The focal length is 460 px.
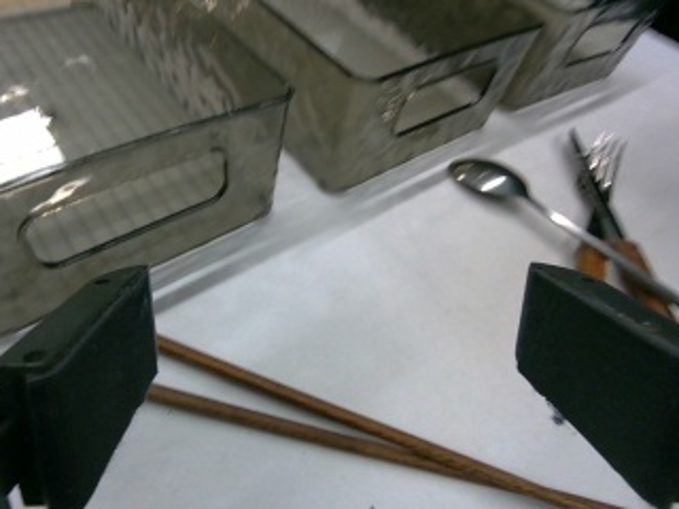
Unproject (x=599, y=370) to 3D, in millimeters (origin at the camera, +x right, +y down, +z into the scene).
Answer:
(38, 17, 71)

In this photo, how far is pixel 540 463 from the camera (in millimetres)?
200

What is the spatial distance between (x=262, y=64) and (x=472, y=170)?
0.523 ft

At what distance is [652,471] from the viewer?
0.06 metres

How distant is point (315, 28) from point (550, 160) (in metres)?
0.21

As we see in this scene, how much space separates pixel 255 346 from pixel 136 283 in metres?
0.13

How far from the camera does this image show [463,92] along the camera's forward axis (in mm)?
356

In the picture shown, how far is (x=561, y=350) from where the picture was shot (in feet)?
0.26

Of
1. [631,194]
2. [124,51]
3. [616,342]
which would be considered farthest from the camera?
[631,194]

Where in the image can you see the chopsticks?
[315, 433]

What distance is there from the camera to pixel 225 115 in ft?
0.58

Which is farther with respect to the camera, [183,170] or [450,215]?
[450,215]

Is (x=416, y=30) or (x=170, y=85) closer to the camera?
(x=170, y=85)

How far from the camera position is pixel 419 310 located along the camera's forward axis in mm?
235

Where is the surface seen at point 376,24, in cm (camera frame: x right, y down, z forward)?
(3.0, -19.4, 39.1)

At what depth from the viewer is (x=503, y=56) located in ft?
0.91

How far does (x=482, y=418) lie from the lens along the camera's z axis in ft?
0.68

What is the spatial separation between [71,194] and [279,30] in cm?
13.8
